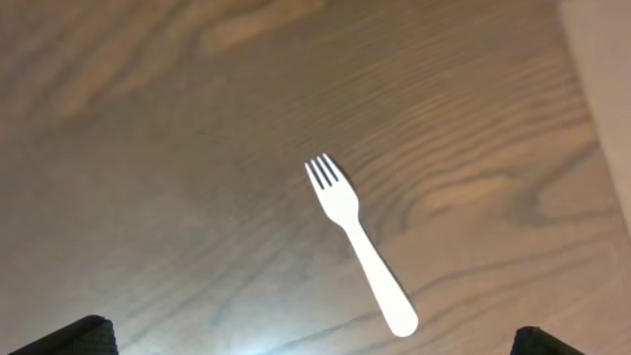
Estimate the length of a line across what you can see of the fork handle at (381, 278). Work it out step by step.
Physical size ~ 10.3 cm
Edge pixels: (354, 224), (410, 335)
Size in pixels = sqrt((410 - 354)**2 + (335 - 224)**2) = 124 px
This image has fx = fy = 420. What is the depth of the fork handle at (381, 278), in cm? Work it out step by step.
Distance = focal length * physical size / size in pixels = 420 * 10.3 / 124 = 34.9 cm
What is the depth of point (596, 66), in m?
0.34
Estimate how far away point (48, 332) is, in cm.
29.6
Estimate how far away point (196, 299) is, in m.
0.31
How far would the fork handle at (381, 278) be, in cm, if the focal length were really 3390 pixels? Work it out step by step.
Distance = focal length * physical size / size in pixels = 3390 * 10.3 / 124 = 281.6 cm
